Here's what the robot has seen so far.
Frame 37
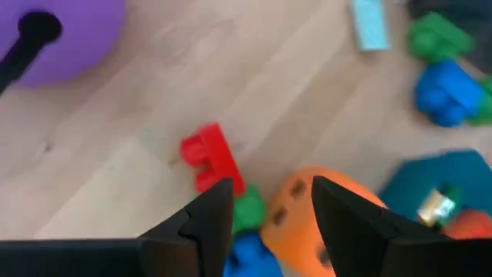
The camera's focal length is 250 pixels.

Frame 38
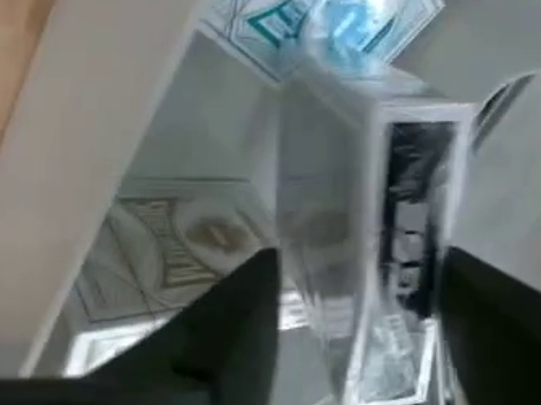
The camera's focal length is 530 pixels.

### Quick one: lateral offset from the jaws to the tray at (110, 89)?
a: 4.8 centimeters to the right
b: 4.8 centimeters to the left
b

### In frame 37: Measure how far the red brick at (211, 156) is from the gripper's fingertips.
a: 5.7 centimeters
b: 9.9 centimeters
b

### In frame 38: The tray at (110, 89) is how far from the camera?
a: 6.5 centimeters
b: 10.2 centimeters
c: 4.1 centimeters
b

